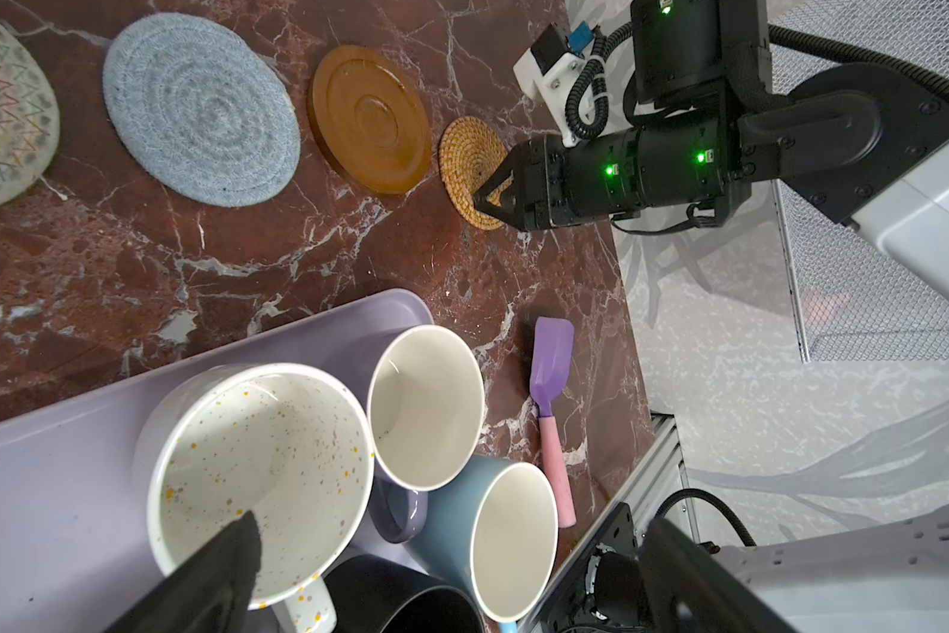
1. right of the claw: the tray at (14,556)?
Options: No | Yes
No
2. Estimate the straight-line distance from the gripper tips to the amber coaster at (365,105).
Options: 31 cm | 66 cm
31 cm
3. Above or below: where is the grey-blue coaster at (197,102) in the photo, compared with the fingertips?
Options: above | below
above
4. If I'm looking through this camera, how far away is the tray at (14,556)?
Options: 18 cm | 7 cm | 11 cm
18 cm
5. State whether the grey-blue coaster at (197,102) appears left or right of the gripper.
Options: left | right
left
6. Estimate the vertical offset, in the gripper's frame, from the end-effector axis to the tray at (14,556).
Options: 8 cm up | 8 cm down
8 cm down
